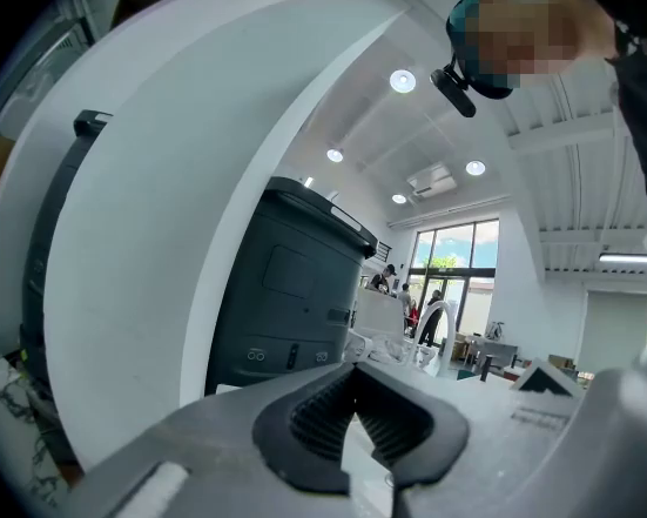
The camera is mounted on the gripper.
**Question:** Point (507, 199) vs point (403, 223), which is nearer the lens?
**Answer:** point (507, 199)

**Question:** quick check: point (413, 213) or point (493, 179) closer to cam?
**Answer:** point (493, 179)

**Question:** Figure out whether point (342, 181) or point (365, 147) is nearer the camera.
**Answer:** point (365, 147)

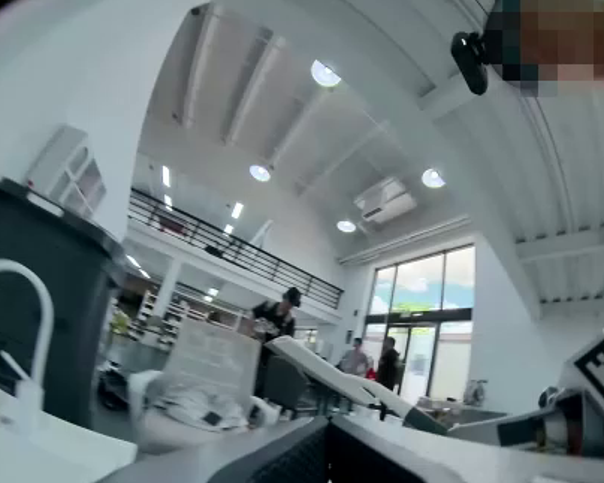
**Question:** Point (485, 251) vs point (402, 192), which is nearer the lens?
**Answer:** point (485, 251)

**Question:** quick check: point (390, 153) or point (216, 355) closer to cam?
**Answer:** point (216, 355)

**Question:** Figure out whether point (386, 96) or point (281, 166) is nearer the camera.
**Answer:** point (386, 96)

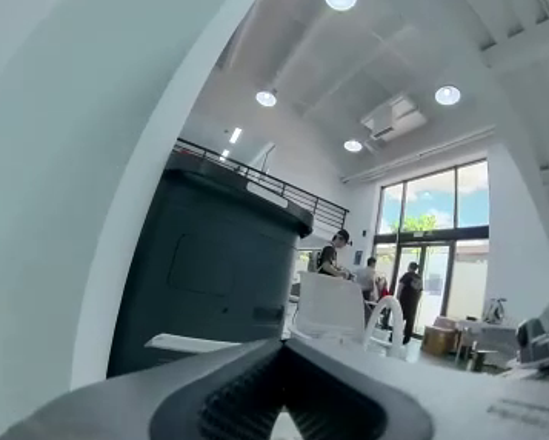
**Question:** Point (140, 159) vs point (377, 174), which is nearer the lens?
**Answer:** point (140, 159)

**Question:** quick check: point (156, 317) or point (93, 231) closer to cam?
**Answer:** point (93, 231)

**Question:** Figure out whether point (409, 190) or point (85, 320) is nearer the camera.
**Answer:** point (85, 320)

